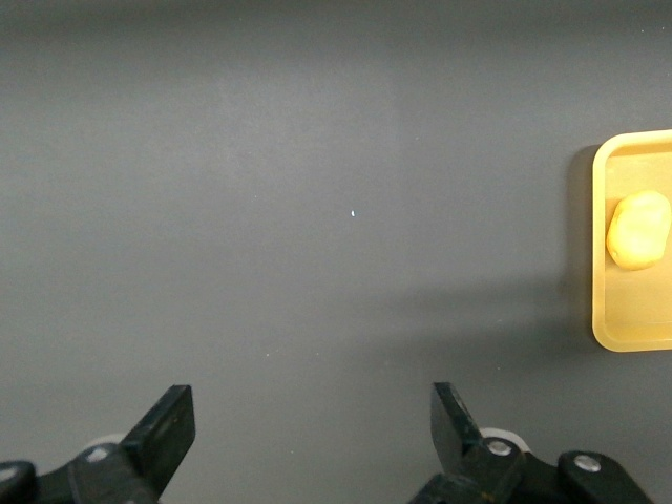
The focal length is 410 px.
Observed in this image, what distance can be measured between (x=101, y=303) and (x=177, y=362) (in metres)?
0.130

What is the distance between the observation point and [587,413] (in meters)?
0.538

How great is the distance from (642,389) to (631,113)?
35.2 cm

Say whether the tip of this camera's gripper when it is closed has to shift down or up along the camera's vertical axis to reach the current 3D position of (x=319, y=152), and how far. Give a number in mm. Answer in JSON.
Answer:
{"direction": "up", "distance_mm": 192}

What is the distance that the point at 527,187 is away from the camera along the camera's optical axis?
50.3 cm

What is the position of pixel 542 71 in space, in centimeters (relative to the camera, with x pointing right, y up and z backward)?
(24.4, 22.2, -48.6)

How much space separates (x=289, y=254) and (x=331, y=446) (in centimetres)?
27.2

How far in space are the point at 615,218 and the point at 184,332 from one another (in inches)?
21.93

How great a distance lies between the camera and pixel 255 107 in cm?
50.5

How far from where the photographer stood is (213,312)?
0.541 meters

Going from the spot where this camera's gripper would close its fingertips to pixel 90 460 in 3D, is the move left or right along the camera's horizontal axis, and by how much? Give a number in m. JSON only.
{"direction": "left", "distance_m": 0.053}

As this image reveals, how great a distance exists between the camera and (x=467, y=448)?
4.44 inches

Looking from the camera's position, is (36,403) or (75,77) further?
(36,403)

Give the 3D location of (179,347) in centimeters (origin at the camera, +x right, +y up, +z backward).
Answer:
(-21.7, -12.3, -55.0)

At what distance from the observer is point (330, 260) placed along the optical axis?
52.6 cm

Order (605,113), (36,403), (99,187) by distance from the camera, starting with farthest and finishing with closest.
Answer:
1. (36,403)
2. (99,187)
3. (605,113)

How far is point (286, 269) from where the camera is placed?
53.0cm

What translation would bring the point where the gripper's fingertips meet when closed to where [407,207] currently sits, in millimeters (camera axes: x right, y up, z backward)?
(97, 124, -349)

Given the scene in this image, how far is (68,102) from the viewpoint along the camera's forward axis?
513 millimetres

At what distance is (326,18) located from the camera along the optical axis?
1.602ft

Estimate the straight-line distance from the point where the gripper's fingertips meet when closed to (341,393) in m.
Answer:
0.404

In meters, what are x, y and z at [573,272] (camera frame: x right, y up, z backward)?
(0.299, -0.020, -0.515)

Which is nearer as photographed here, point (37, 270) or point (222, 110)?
point (222, 110)

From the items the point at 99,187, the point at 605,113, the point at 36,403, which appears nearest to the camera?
the point at 605,113

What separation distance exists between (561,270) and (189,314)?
48.7 centimetres

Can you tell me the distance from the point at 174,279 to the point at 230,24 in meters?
0.329
